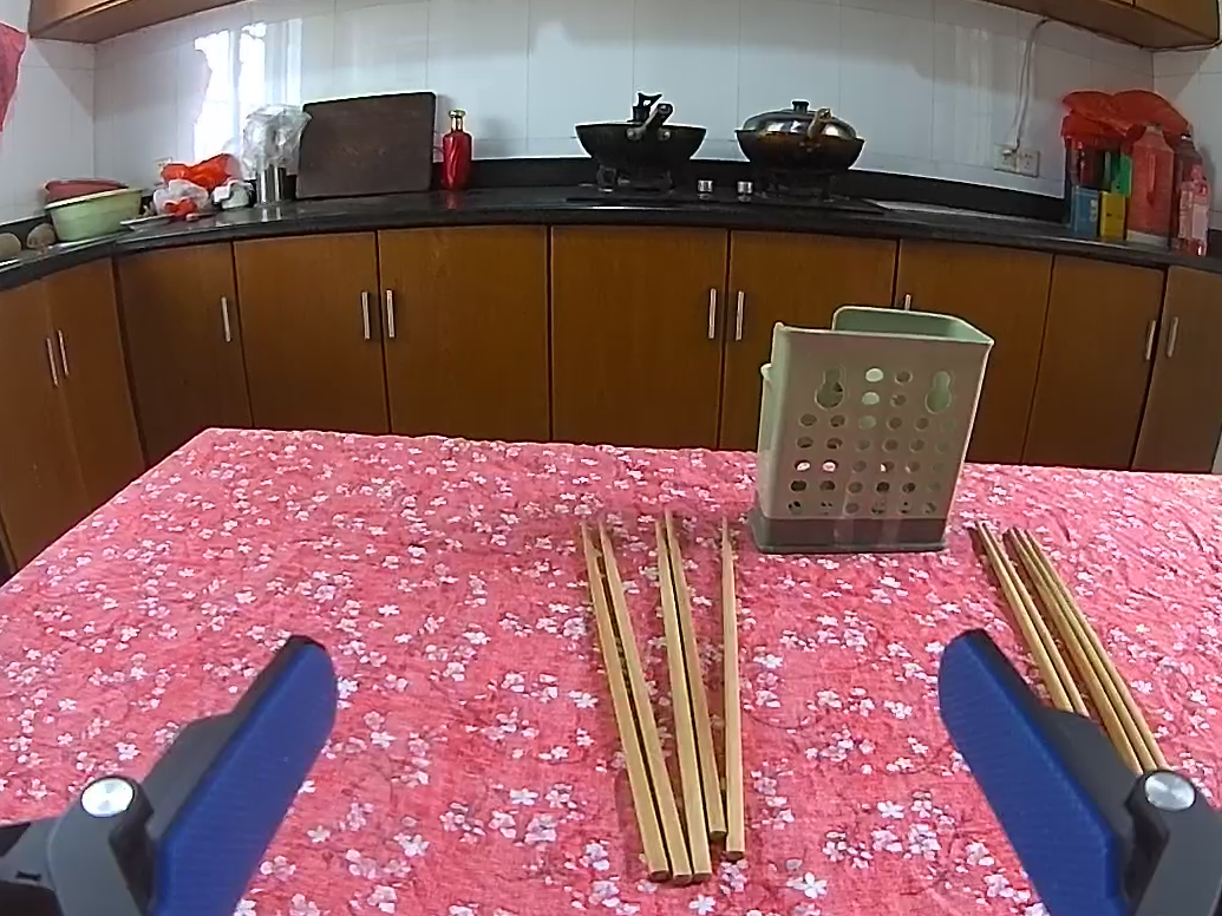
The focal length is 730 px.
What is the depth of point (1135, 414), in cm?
166.7
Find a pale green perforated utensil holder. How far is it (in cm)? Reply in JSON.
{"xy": [864, 432], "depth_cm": 42.3}
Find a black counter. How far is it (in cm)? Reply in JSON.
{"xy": [645, 202], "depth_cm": 156.0}
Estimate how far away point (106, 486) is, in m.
1.501
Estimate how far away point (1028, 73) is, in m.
1.866
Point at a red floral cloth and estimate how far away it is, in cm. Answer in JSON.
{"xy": [433, 615], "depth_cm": 37.5}
